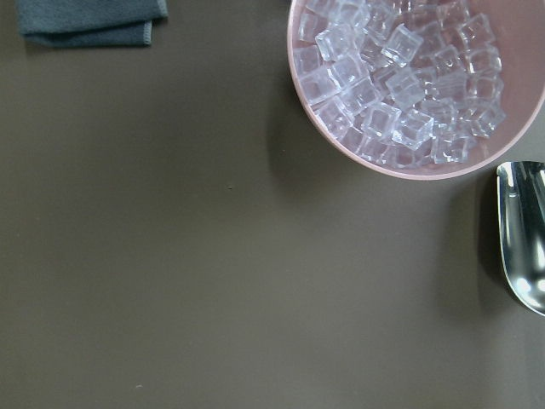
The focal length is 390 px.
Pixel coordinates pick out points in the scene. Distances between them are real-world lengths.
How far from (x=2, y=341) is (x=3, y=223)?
0.109 meters

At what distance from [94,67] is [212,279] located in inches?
8.86

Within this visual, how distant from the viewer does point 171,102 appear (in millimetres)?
367

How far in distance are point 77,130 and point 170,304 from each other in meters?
0.183

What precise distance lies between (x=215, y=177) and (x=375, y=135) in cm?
15.1

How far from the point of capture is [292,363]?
1.248 ft

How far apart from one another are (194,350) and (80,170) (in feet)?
0.653

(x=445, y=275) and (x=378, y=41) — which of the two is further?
(x=445, y=275)

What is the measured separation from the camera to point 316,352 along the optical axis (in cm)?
38.2

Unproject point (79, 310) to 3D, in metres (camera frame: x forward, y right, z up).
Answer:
(0.366, -0.181, -0.100)

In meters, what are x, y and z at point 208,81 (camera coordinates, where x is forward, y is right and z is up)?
(0.369, -0.061, 0.114)

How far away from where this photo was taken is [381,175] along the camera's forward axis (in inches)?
15.03

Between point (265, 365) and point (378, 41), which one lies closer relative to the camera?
point (378, 41)

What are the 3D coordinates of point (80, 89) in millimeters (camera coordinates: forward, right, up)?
(362, -178, 104)

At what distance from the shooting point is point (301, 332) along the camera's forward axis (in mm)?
380

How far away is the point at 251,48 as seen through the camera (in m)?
0.371

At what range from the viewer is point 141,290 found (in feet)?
1.213

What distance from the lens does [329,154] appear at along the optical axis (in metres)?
0.378

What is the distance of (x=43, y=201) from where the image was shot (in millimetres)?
362

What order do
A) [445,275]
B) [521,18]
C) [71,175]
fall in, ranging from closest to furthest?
[521,18]
[71,175]
[445,275]

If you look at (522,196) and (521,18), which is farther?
(522,196)

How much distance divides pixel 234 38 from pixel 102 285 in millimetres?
261

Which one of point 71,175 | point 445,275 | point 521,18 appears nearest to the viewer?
point 521,18
